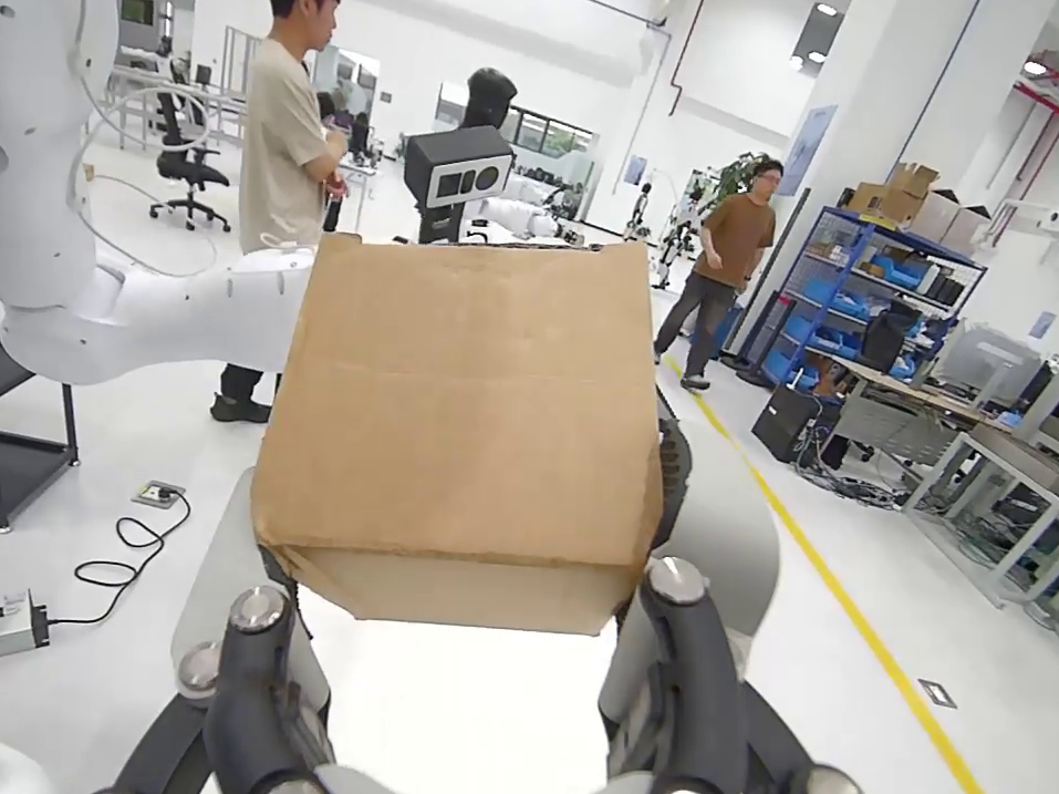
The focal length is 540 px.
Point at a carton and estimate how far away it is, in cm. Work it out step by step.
Location: (460, 441)
Opposite edges: (266, 433), (658, 440)
Apparent span = sqrt((658 - 266)^2 + (440 - 433)^2) = 392 px
Physical span ≈ 7.9 cm
Depth = focal length * physical span / apparent span = 540 * 7.9 / 392 = 10.9 cm
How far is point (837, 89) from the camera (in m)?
3.93
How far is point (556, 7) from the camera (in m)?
5.63
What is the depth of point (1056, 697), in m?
2.15
